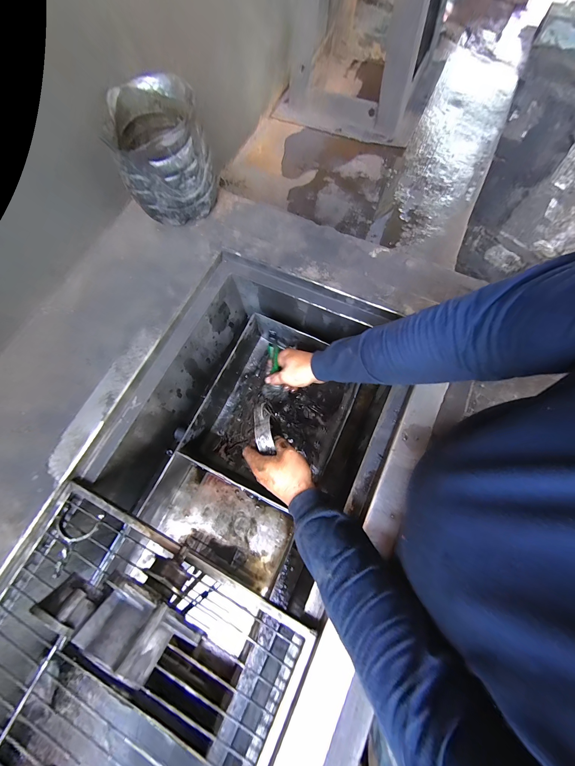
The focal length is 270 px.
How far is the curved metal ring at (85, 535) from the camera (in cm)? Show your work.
Opposite edges: (57, 515), (97, 531)
Physical span ≈ 6.5 cm
Span in pixels = sqrt((97 - 57)^2 + (531 - 515)^2) = 43 px
Distance from the camera = focal length * physical span / span in pixels = 270 * 6.5 / 43 = 40.8 cm
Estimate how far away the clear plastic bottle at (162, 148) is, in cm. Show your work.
Opposite edges: (137, 76), (184, 225)
Physical span ≈ 29.0 cm
Span in pixels = sqrt((184 - 137)^2 + (225 - 76)^2) = 156 px
Distance from the camera = focal length * physical span / span in pixels = 270 * 29.0 / 156 = 50.2 cm
